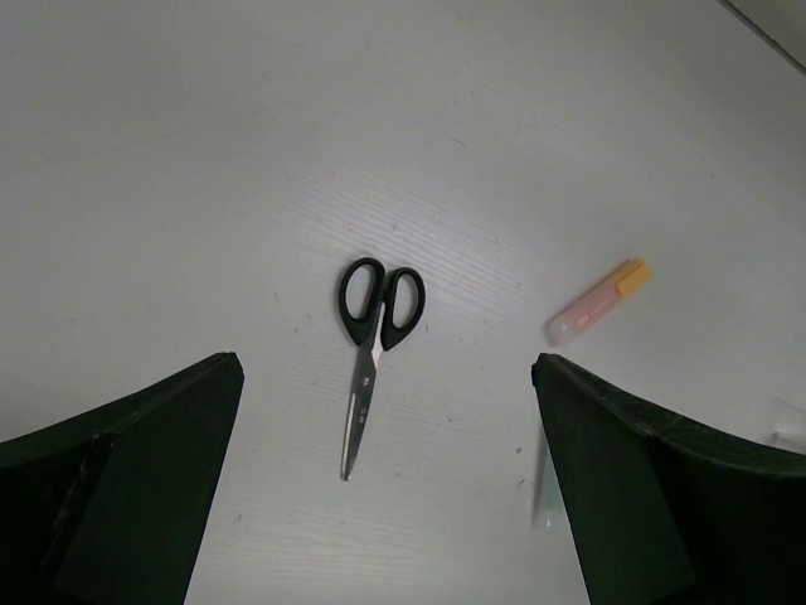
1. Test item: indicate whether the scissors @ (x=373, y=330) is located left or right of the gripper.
left
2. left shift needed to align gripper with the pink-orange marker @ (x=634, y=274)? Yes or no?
no
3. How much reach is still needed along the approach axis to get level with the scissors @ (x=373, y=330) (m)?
0.128 m
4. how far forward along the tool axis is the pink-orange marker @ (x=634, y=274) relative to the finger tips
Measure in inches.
8.5 in
